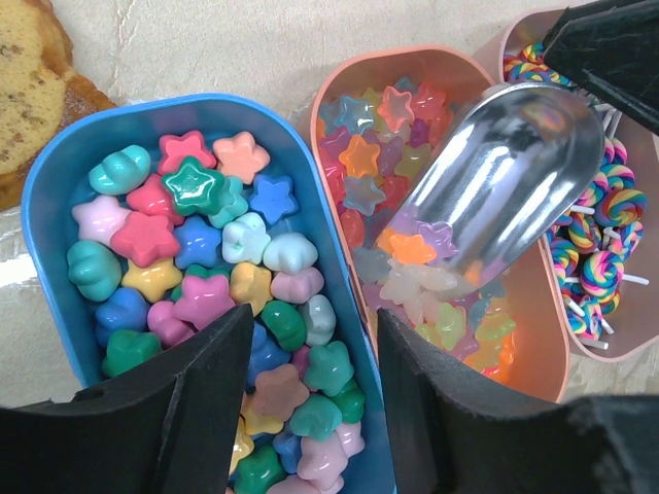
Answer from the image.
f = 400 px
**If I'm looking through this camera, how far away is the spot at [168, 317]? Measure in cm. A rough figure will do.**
The camera is 15 centimetres from the spot at [168, 317].

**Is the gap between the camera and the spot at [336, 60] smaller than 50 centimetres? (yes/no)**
Yes

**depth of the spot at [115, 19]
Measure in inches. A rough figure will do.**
Close to 7 inches.

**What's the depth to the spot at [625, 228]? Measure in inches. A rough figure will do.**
About 9 inches from the camera.

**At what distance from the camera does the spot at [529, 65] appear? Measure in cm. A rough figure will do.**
It's 23 centimetres away.

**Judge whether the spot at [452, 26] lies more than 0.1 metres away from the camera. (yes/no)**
Yes

